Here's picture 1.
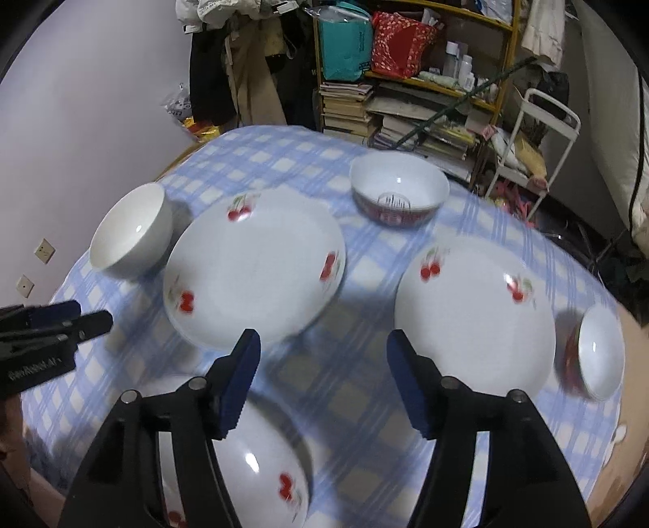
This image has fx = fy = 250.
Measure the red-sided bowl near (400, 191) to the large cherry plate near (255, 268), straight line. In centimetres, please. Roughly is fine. ~20 centimeters.
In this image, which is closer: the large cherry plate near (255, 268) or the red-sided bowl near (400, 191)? The large cherry plate.
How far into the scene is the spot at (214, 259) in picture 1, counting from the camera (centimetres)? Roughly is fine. ~26 centimeters.
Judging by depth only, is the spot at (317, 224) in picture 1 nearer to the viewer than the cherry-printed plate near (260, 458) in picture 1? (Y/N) N.
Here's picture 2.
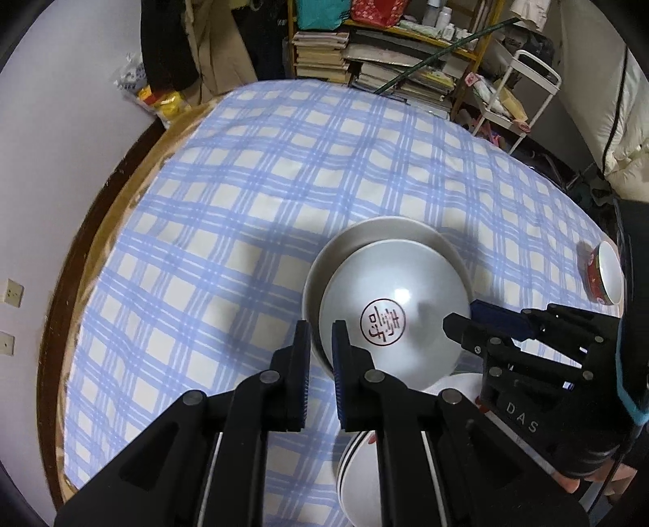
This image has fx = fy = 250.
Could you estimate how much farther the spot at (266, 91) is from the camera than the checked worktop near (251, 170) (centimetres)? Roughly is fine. ~9 centimeters.
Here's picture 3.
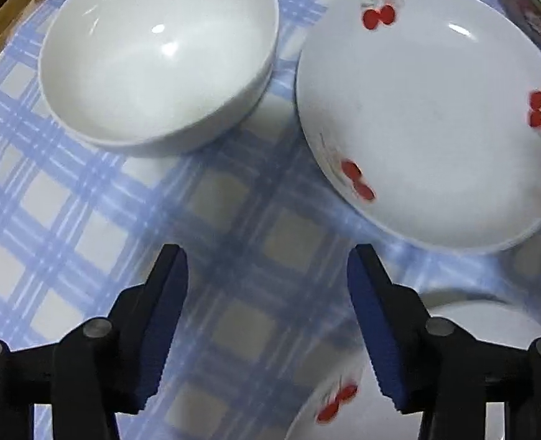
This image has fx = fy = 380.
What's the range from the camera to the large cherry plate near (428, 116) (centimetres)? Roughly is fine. ~23 centimeters.
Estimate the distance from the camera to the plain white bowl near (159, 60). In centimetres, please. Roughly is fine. ~23 centimeters.
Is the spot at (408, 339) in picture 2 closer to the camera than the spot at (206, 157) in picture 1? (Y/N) Y.
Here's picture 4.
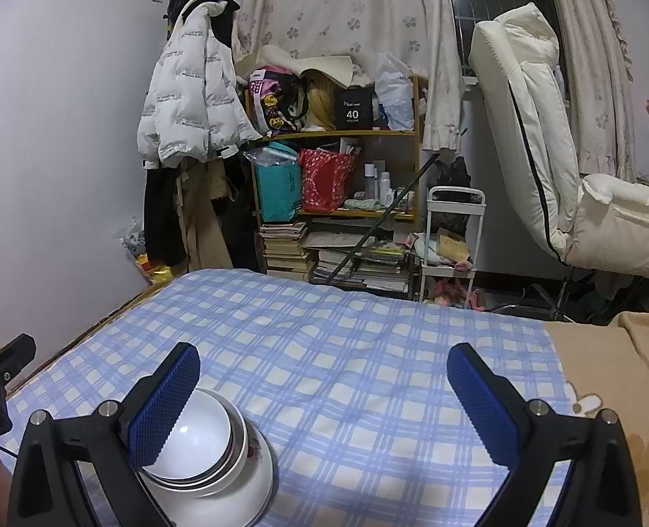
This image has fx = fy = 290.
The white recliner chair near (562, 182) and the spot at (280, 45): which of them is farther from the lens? The spot at (280, 45).
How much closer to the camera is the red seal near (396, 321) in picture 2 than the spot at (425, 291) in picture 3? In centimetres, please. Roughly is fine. 5 centimeters.
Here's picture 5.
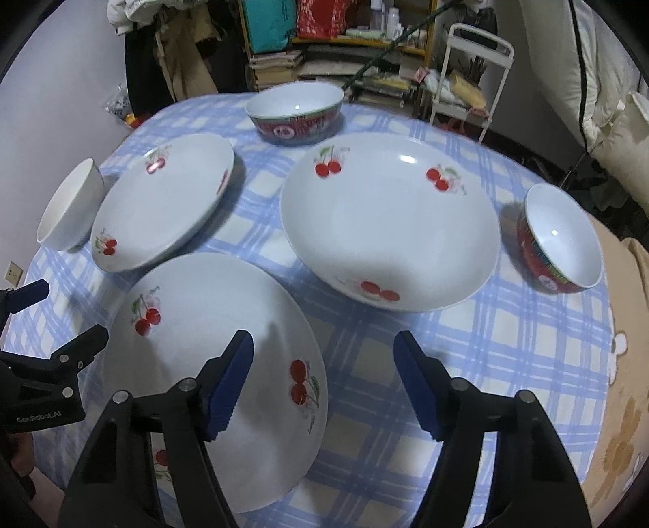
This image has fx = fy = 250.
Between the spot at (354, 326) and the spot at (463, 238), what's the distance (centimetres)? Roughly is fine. ~13 centimeters.
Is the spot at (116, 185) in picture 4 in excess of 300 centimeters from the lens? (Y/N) N.
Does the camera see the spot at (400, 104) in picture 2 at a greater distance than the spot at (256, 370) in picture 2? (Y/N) Y.
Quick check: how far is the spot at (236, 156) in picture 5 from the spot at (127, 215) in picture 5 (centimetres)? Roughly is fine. ~15 centimeters.
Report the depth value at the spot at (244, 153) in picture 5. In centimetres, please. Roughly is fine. ~26 centimeters.
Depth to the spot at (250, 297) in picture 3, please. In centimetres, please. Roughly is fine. ~21 centimeters.
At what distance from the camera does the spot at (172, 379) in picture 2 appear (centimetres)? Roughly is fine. ~19 centimeters.
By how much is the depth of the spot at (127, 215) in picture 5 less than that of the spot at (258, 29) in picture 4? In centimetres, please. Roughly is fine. 87 centimeters.
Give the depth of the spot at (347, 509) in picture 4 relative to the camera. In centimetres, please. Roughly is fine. ~23 centimeters.
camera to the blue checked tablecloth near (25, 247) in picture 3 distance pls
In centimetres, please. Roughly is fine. ~21 centimeters.
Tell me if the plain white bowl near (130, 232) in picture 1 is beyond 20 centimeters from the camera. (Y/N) Y.
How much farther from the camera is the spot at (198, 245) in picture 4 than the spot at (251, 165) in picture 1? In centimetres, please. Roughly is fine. 92 centimeters.
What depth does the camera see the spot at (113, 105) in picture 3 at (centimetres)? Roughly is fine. ~22 centimeters.
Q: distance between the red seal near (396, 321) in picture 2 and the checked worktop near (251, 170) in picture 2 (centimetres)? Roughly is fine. ~22 centimeters.
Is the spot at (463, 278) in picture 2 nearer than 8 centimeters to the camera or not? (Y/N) N.
